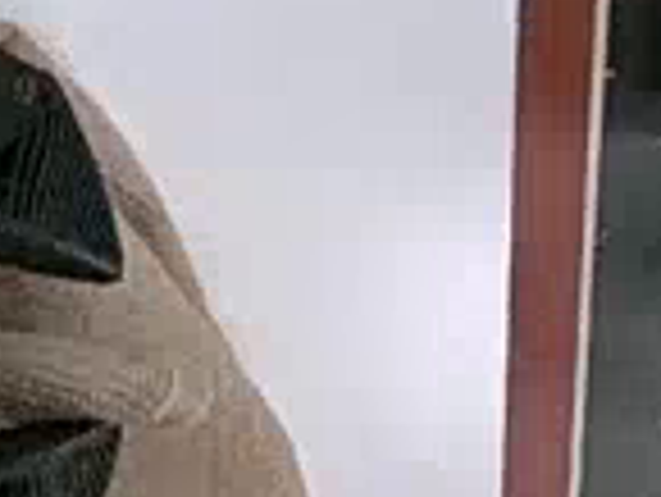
> Compute the depth of the spot at pixel (467, 202) in camera coordinates. Use meters.
Approx. 0.525m.
> In three-dimensional space, how far apart are the spot at pixel (490, 243) and the spot at pixel (576, 47) (meters)?
Approx. 2.402m.
> depth of the spot at pixel (576, 47)
Use meters.
Approx. 2.806m.
